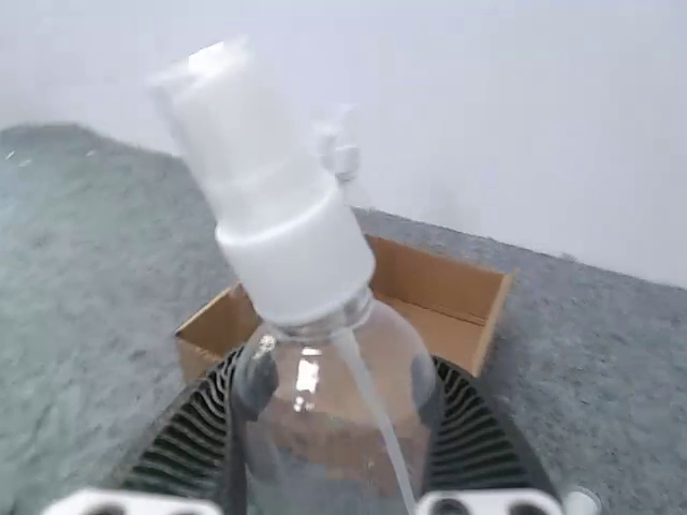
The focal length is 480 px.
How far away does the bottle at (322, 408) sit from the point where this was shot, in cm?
8.6 cm from the camera.
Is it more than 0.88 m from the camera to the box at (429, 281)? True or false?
False.
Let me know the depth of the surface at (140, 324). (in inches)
I'd say 14.6 in.
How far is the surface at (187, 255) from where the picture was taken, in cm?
45.6 cm, roughly.
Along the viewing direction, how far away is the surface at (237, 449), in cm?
The depth is 9.5 cm.
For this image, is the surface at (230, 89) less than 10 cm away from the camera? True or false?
True.
